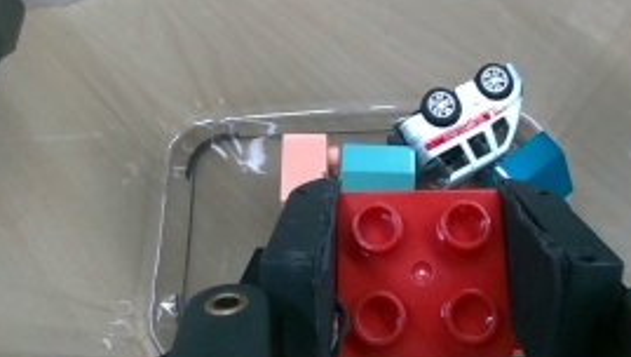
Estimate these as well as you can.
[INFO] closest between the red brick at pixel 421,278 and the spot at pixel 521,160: red brick at pixel 421,278
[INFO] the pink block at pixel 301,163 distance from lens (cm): 22.2
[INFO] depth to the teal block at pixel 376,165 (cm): 21.5
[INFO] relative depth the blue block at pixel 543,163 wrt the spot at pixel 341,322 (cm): 12.1
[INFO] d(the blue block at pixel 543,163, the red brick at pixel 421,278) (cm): 14.6
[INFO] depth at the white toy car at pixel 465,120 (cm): 21.3
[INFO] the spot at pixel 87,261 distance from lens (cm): 24.7
